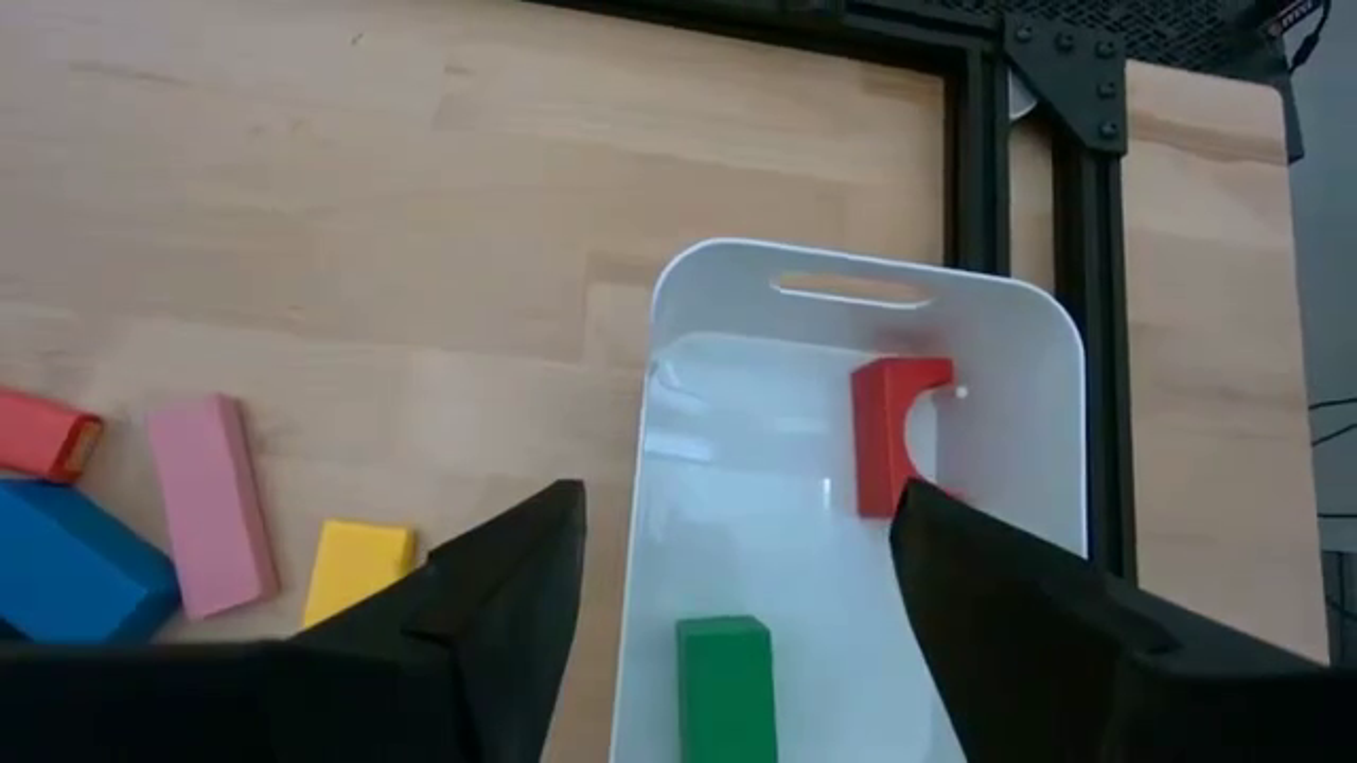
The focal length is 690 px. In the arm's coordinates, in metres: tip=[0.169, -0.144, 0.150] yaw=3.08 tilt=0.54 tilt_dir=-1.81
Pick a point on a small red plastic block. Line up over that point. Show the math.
Small red plastic block: pixel (49, 433)
Going straight down, the gripper lands at: (667, 501)
Error right in the image ≈ -0.212 m
Error up in the image ≈ 0.022 m
Image right, in the arm's axes = (cos(yaw), sin(yaw)) = (cos(3.08), sin(3.08)) = (-0.998, 0.062)
Image up, in the arm's axes = (-sin(yaw), cos(yaw)) = (-0.062, -0.998)
Move = error right * image right + error up * image up = -0.212 * (-0.998, 0.062) + 0.022 * (-0.062, -0.998) = (0.210, -0.035) m
New position = tip + move = (0.169, -0.144) + (0.210, -0.035) = (0.379, -0.179) m
Distance to move = sqrt(0.210^2 + (-0.035)^2) = 0.213 m
Already lined up (within 0.02 m)? 0.213 >= 0.02, so no
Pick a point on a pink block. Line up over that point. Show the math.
Pink block: pixel (219, 537)
Going straight down, the gripper lands at: (667, 501)
Error right in the image ≈ -0.156 m
Error up in the image ≈ -0.013 m
Image right, in the arm's axes = (cos(yaw), sin(yaw)) = (cos(3.08), sin(3.08)) = (-0.998, 0.062)
Image up, in the arm's axes = (-sin(yaw), cos(yaw)) = (-0.062, -0.998)
Move = error right * image right + error up * image up = -0.156 * (-0.998, 0.062) + (-0.013) * (-0.062, -0.998) = (0.156, 0.003) m
New position = tip + move = (0.169, -0.144) + (0.156, 0.003) = (0.325, -0.141) m
Distance to move = sqrt(0.156^2 + 0.003^2) = 0.156 m
Already lined up (within 0.02 m)? 0.156 >= 0.02, so no
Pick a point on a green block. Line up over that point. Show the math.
Green block: pixel (728, 717)
Going straight down, the gripper lands at: (667, 501)
Error right in the image ≈ 0.018 m
Error up in the image ≈ -0.072 m
Image right, in the arm's axes = (cos(yaw), sin(yaw)) = (cos(3.08), sin(3.08)) = (-0.998, 0.062)
Image up, in the arm's axes = (-sin(yaw), cos(yaw)) = (-0.062, -0.998)
Move = error right * image right + error up * image up = 0.018 * (-0.998, 0.062) + (-0.072) * (-0.062, -0.998) = (-0.013, 0.073) m
New position = tip + move = (0.169, -0.144) + (-0.013, 0.073) = (0.156, -0.071) m
Distance to move = sqrt((-0.013)^2 + 0.073^2) = 0.074 m
Already lined up (within 0.02 m)? 0.074 >= 0.02, so no
